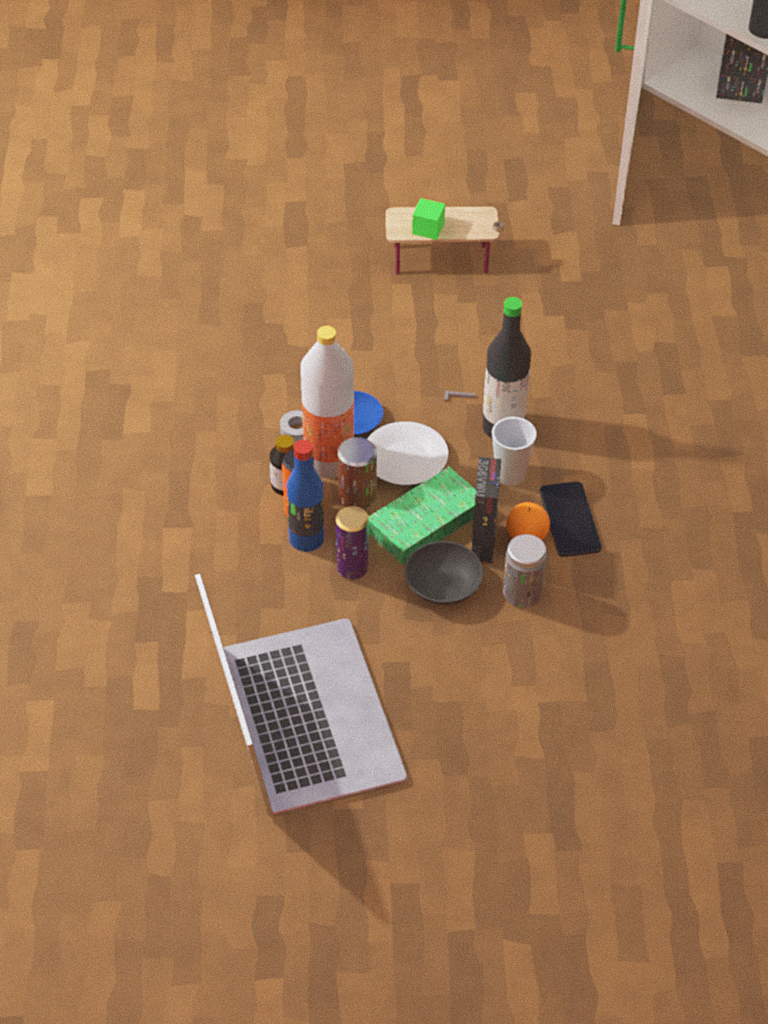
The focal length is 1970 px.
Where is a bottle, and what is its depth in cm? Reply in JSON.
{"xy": [327, 400], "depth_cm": 328.3}
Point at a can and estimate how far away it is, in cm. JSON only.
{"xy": [357, 473], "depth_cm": 330.5}
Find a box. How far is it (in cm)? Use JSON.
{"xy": [486, 508], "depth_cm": 320.3}
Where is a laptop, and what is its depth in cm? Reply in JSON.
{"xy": [309, 715], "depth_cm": 309.0}
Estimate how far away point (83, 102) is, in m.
4.107
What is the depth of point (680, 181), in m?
3.955
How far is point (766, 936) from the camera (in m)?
2.859
